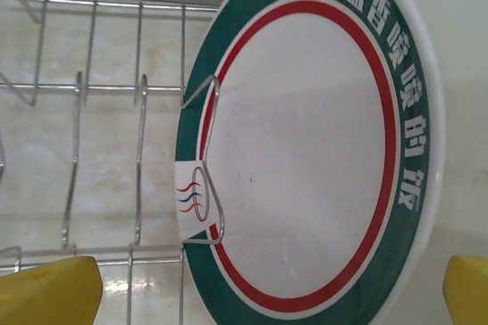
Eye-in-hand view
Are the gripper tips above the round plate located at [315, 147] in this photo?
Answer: no
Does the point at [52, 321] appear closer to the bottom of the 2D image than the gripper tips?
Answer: yes
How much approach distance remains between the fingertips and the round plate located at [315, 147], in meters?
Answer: 0.061 meters
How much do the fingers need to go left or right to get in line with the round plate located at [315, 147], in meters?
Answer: 0.018 meters to the right
